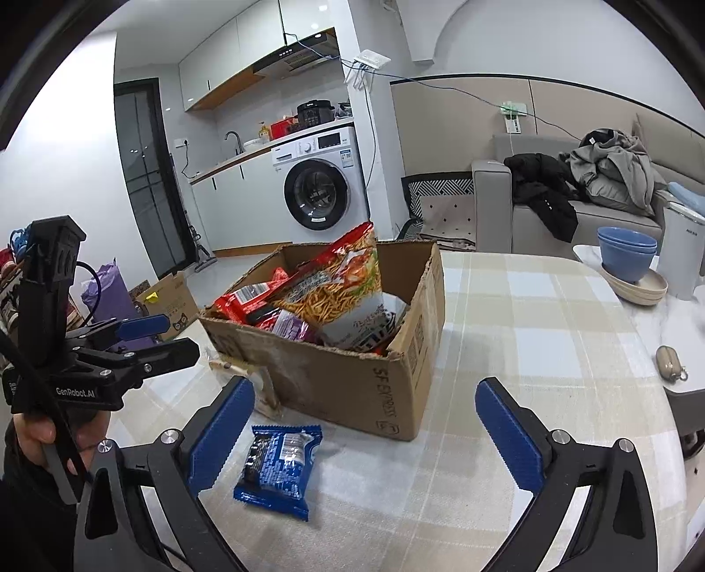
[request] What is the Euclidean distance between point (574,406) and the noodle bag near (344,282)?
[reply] About 8.9 inches
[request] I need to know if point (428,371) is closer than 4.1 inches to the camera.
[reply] No
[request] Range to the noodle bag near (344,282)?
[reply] About 6.4 inches
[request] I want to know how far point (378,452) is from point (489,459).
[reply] About 3.4 inches
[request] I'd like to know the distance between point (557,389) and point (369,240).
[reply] About 8.5 inches
